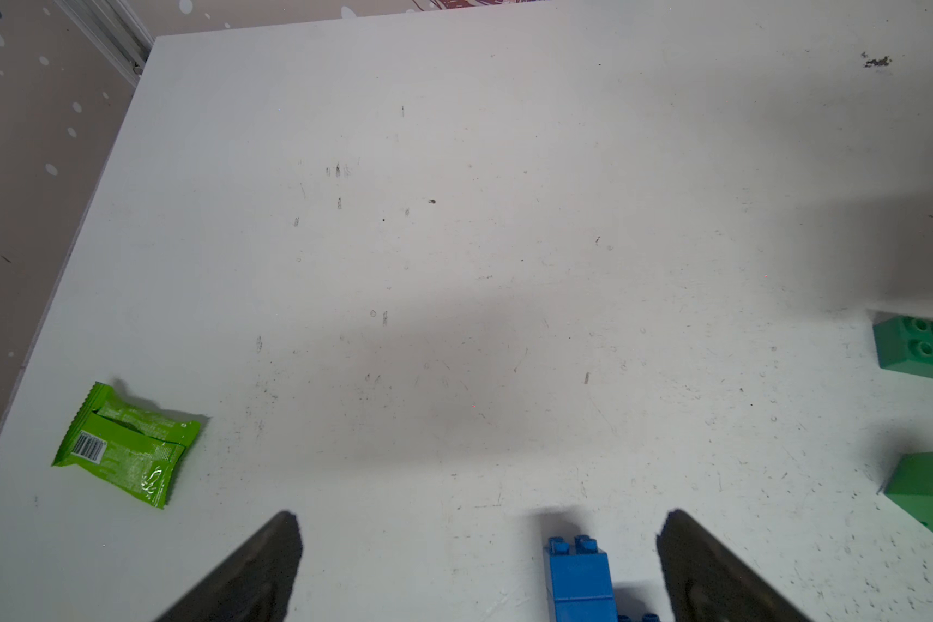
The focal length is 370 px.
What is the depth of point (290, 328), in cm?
28.9
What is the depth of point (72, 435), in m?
0.251
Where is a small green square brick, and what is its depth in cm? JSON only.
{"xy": [906, 350], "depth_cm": 24.6}
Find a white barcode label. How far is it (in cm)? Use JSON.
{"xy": [88, 448], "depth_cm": 24.6}
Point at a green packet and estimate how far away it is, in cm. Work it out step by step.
Location: (128, 444)
Edge pixels: (72, 422), (177, 464)
Size in the image = sqrt((177 - 72)**2 + (464 - 422)**2) = 113 px
Real size ~ 8.1 cm
Depth = focal length * real size / size in the image = 370 * 8.1 / 113 = 26.5 cm
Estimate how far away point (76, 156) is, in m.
0.397
